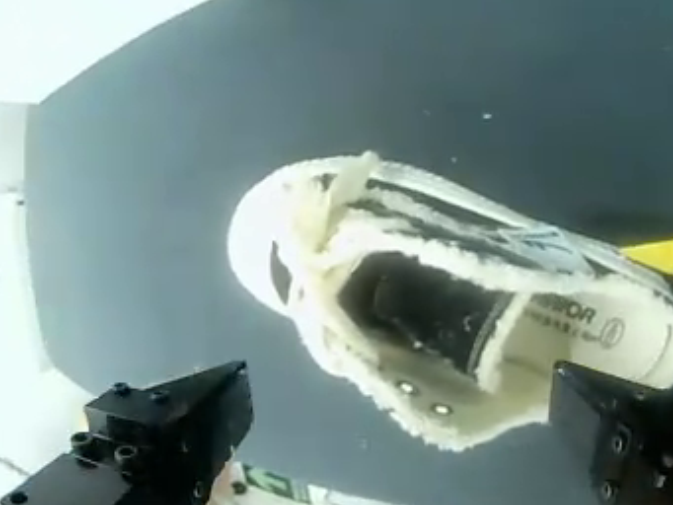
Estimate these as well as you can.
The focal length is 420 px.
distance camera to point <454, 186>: 21.8 cm
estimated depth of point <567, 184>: 20.0 cm
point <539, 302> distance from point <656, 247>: 7.0 cm
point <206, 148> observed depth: 29.1 cm
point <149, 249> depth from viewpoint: 33.3 cm
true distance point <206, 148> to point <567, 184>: 24.3 cm
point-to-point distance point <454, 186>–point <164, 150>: 22.8 cm
